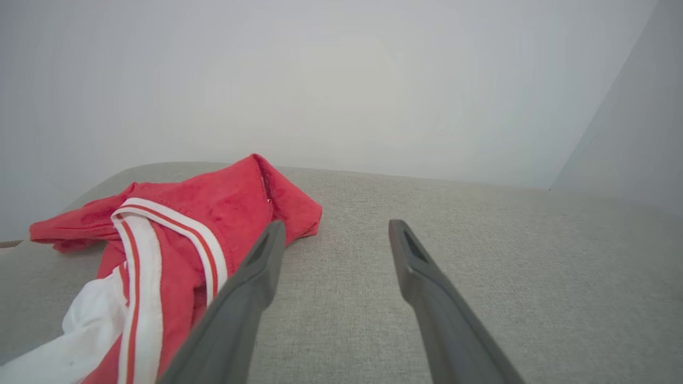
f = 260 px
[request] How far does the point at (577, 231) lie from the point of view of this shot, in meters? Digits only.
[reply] 0.336
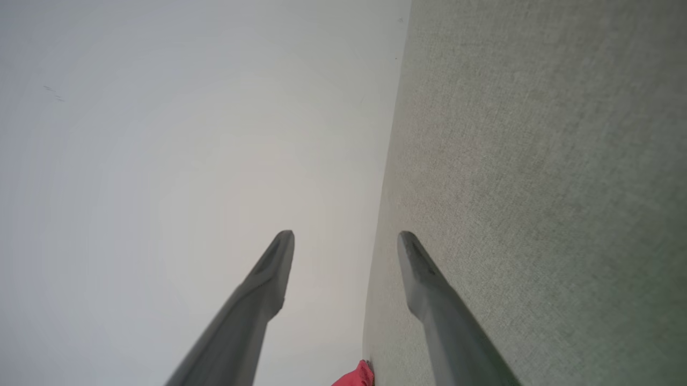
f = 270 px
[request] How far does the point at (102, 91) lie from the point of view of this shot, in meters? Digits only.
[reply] 0.463
